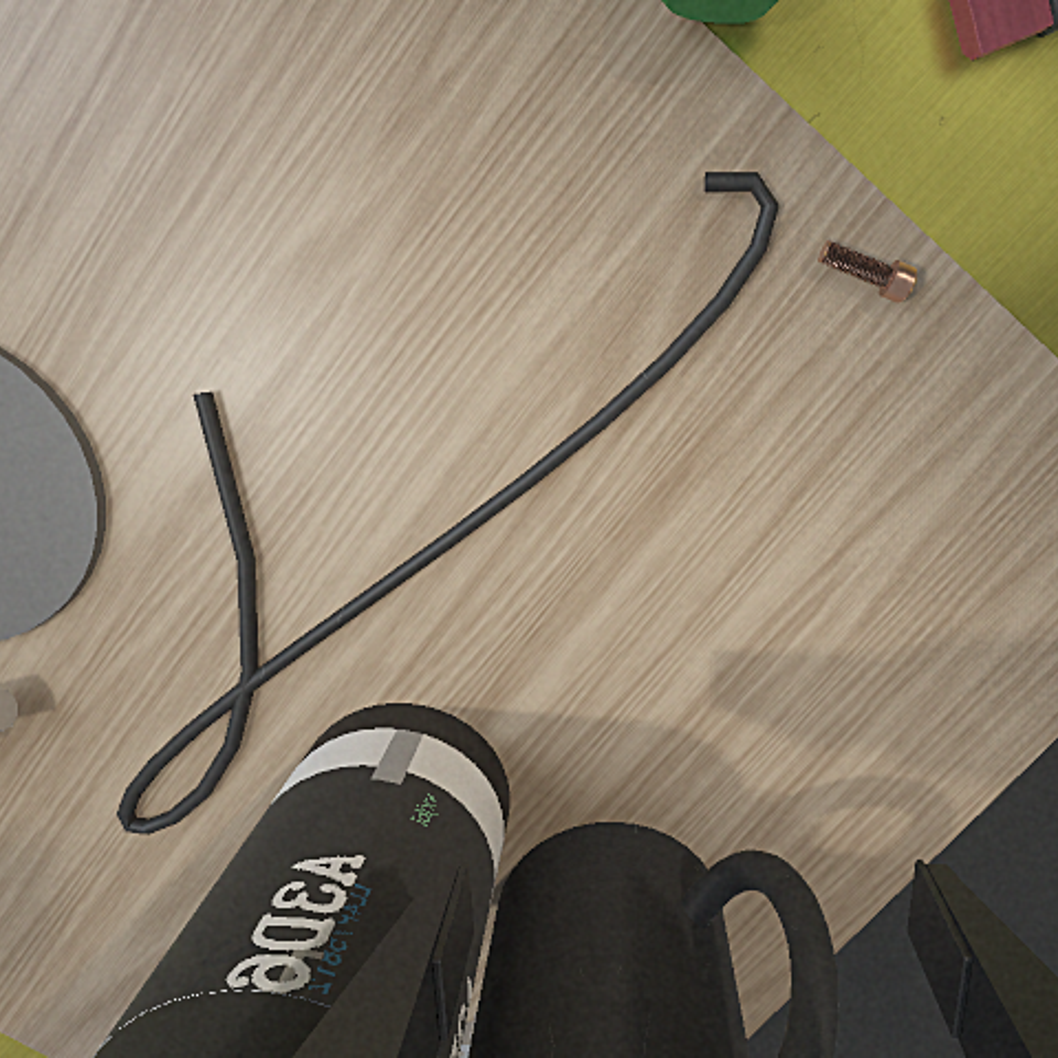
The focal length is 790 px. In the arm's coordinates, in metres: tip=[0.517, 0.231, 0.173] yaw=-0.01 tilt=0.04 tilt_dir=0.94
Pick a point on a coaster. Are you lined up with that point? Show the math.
Coaster: pixel (3, 494)
Where the gripper would land: (659, 665)
Error right in the image ≈ -0.173 m
Error up in the image ≈ 0.053 m
Image right, in the arm's axes = (cos(yaw), sin(yaw)) = (cos(-0.01), sin(-0.01)) = (1.000, -0.010)
Image up, in the arm's axes = (-sin(yaw), cos(yaw)) = (0.010, 1.000)
Move = error right × image right + error up × image up = -0.173 × (1.000, -0.010) + 0.053 × (0.010, 1.000) = (-0.172, 0.055) m
Target = tip + move = (0.517, 0.231) + (-0.172, 0.055) = (0.345, 0.286) m
Length of the move = √((-0.172)² + 0.055²) = 0.181 m
Lined up (within 0.02 m)? 0.181 ≥ 0.02, so no
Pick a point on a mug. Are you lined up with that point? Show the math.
Mug: pixel (642, 953)
Where the gripper would land: (659, 665)
Error right in the image ≈ -0.007 m
Error up in the image ≈ -0.052 m
Image right, in the arm's axes = (cos(yaw), sin(yaw)) = (cos(-0.01), sin(-0.01)) = (1.000, -0.010)
Image up, in the arm's axes = (-sin(yaw), cos(yaw)) = (0.010, 1.000)
Move = error right × image right + error up × image up = -0.007 × (1.000, -0.010) + (-0.052) × (0.010, 1.000) = (-0.008, -0.052) m
Target = tip + move = (0.517, 0.231) + (-0.008, -0.052) = (0.509, 0.179) m
Length of the move = √((-0.008)² + (-0.052)²) = 0.053 m
Lined up (within 0.02 m)? 0.053 ≥ 0.02, so no
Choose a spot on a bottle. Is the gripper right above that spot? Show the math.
Bottle: pixel (327, 887)
Where the gripper would land: (659, 665)
Error right in the image ≈ -0.070 m
Error up in the image ≈ -0.011 m
Image right, in the arm's axes = (cos(yaw), sin(yaw)) = (cos(-0.01), sin(-0.01)) = (1.000, -0.010)
Image up, in the arm's axes = (-sin(yaw), cos(yaw)) = (0.010, 1.000)
Move = error right × image right + error up × image up = -0.070 × (1.000, -0.010) + (-0.011) × (0.010, 1.000) = (-0.070, -0.010) m
Target = tip + move = (0.517, 0.231) + (-0.070, -0.010) = (0.447, 0.221) m
Length of the move = √((-0.070)² + (-0.010)²) = 0.071 m
Lined up (within 0.02 m)? 0.071 ≥ 0.02, so no
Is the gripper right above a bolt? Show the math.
Bolt: pixel (871, 270)
Where the gripper would land: (659, 665)
Error right in the image ≈ 0.051 m
Error up in the image ≈ 0.109 m
Image right, in the arm's axes = (cos(yaw), sin(yaw)) = (cos(-0.01), sin(-0.01)) = (1.000, -0.010)
Image up, in the arm's axes = (-sin(yaw), cos(yaw)) = (0.010, 1.000)
Move = error right × image right + error up × image up = 0.051 × (1.000, -0.010) + 0.109 × (0.010, 1.000) = (0.052, 0.108) m
Target = tip + move = (0.517, 0.231) + (0.052, 0.108) = (0.569, 0.339) m
Length of the move = √(0.052² + 0.108²) = 0.120 m
Lined up (within 0.02 m)? 0.120 ≥ 0.02, so no
